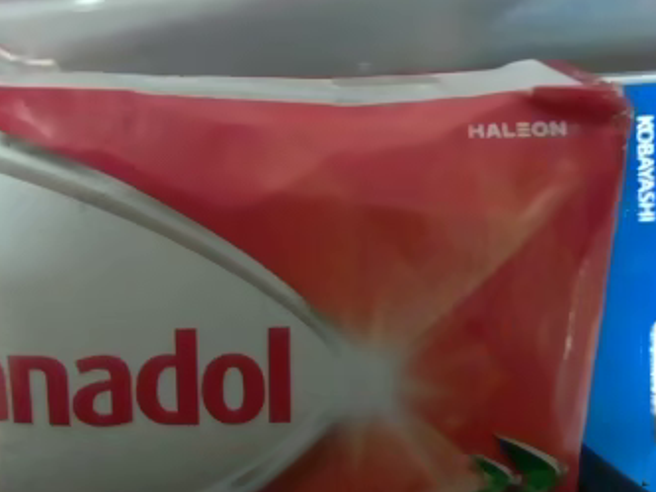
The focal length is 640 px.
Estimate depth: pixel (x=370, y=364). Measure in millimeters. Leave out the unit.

62

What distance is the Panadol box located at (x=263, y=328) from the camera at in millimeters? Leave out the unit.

60

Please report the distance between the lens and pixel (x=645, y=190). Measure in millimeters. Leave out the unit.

105

